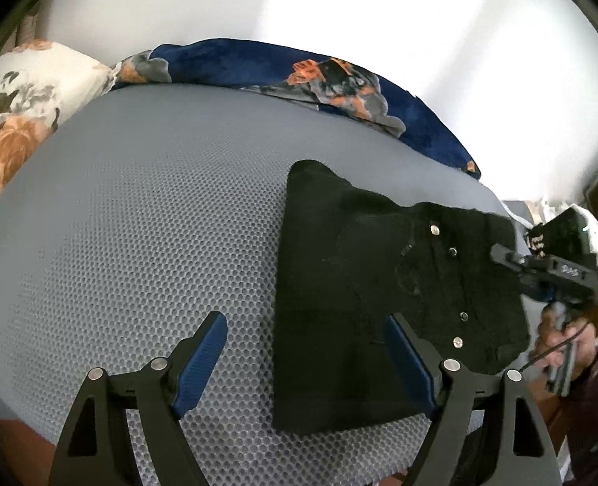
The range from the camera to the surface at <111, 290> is 144 mm.
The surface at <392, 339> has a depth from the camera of 99 mm.
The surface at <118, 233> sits 172 mm from the camera.
